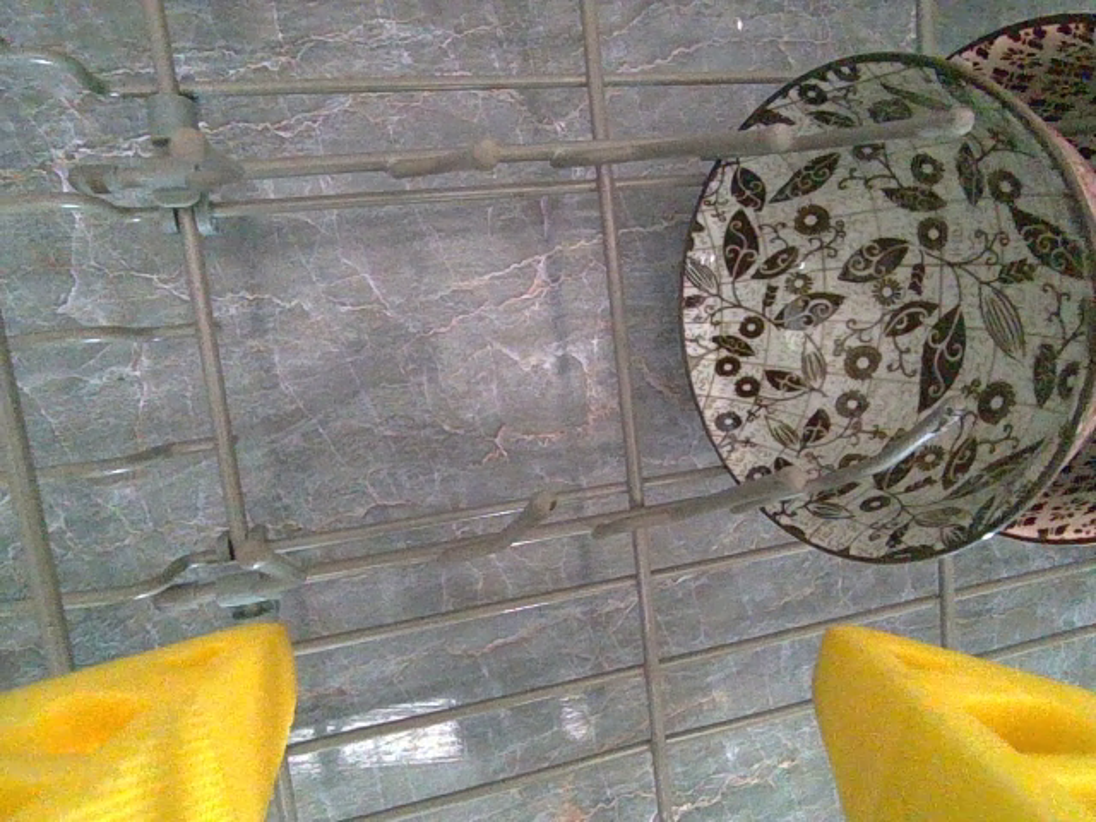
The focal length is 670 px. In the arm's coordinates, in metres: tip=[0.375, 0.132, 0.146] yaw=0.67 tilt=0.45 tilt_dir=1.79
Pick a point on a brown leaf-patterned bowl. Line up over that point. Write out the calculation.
Brown leaf-patterned bowl: pixel (891, 309)
Going straight down, the gripper lands at: (475, 491)
Offset right in the image: about 0.120 m
Offset up in the image: about 0.058 m
Image right, in the arm's axes = (cos(yaw), sin(yaw)) = (cos(0.67), sin(0.67)) = (0.784, 0.621)
Image up, in the arm's axes = (-sin(yaw), cos(yaw)) = (-0.621, 0.784)
Move = offset right * image right + offset up * image up = 0.120 * (0.784, 0.621) + 0.058 * (-0.621, 0.784) = (0.058, 0.120) m
Goal = tip + move = (0.375, 0.132) + (0.058, 0.120) = (0.433, 0.252) m
Distance to move = sqrt(0.058^2 + 0.120^2) = 0.133 m
Lined up before the move (within 0.02 m)? 0.133 >= 0.02, so no
